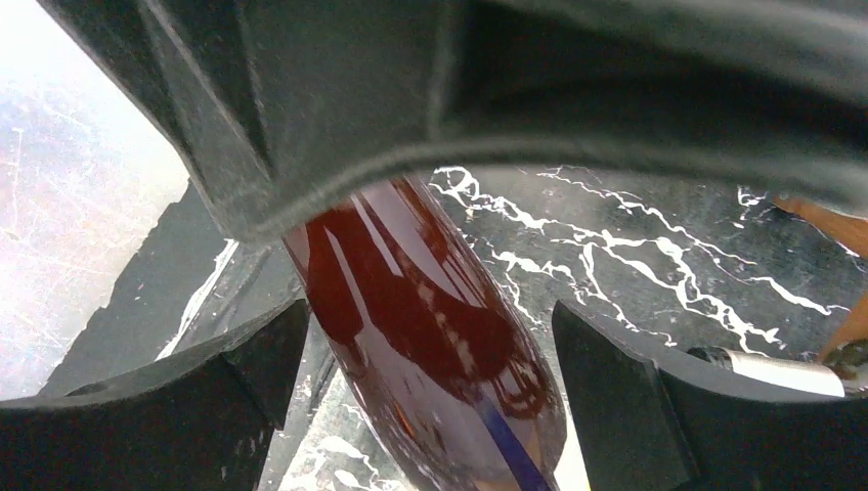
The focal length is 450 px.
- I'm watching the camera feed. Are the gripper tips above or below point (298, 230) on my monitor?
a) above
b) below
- b)
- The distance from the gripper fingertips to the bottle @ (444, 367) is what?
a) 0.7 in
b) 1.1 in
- b)
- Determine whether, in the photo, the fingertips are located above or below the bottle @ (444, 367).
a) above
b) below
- a)
